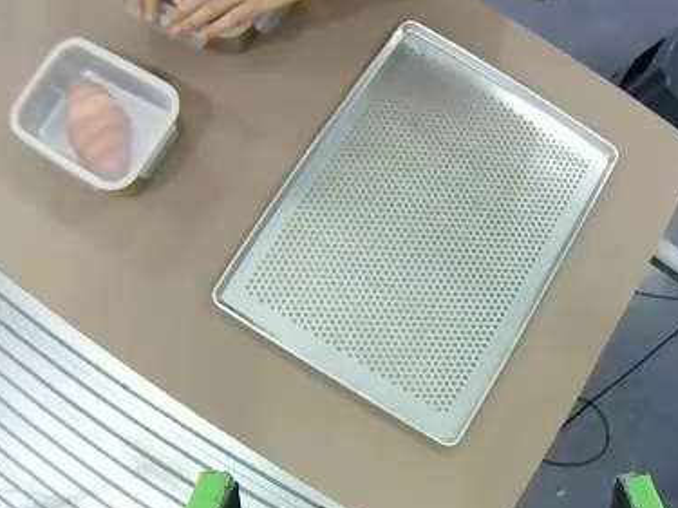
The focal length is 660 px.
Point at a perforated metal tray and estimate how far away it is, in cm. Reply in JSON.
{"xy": [400, 261], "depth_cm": 71.4}
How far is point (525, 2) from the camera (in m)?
1.78
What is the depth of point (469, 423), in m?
0.70
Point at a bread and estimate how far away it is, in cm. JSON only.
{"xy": [94, 116], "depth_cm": 67.2}
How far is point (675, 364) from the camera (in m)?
1.69
